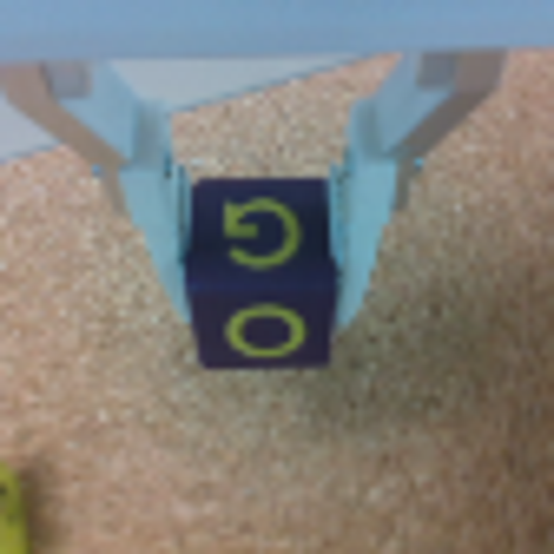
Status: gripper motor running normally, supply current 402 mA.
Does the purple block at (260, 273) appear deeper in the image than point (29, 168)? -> no
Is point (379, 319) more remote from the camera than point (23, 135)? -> no
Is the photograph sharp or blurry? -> The photograph is blurry, with soft edges and little fine detail.
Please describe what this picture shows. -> The picture shows a dark purple block with yellow-green symbols, including a circular arrow and a ring, between two light blue gripper fingers above a speckled tan surface, with part of a yellow object at the lower left edge.
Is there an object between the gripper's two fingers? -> Yes, there is an object between the two fingers.
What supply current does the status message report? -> The status message reports a supply current of 402 mA.
